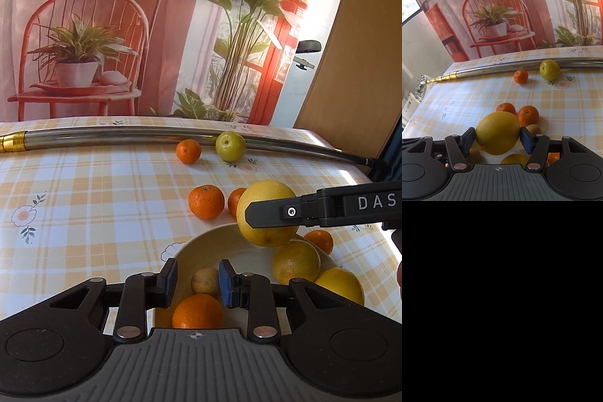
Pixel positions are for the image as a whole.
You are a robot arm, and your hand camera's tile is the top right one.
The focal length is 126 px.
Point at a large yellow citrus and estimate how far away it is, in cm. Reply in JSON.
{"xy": [497, 135], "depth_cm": 11.8}
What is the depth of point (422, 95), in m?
0.614
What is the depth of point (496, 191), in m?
0.041
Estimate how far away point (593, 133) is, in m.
0.154
